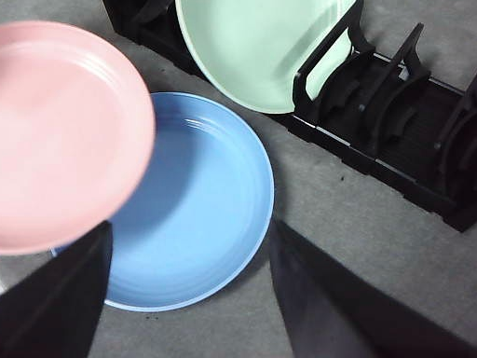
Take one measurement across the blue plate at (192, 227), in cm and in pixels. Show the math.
Real span: about 18.3 cm
Edges: (160, 310), (227, 108)
Span in pixels = sqrt((227 - 160)^2 + (310 - 108)^2) = 213 px
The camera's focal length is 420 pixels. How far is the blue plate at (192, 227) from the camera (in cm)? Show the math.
Distance = focal length * real span / span in pixels = 420 * 18.3 / 213 = 36.1 cm
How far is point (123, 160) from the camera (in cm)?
33.6
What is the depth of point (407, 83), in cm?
37.9
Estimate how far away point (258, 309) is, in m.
0.33
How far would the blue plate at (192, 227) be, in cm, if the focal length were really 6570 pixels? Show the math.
Distance = focal length * real span / span in pixels = 6570 * 18.3 / 213 = 564.5 cm
